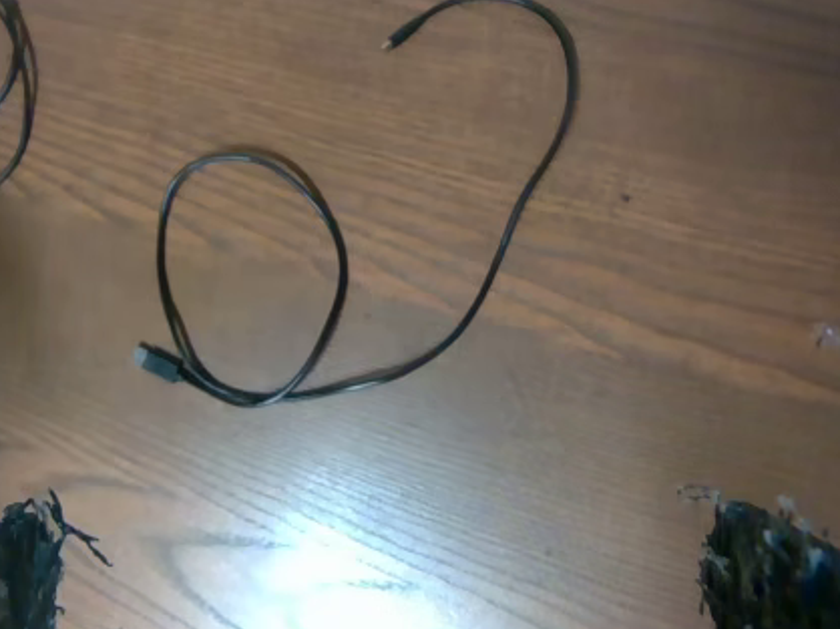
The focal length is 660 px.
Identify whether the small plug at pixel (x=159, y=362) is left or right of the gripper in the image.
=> Left
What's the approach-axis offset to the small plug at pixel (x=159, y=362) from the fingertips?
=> Approx. 34.3 cm
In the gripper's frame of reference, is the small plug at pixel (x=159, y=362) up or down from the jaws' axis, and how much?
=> Down 14.4 cm
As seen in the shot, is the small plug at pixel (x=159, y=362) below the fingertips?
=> No
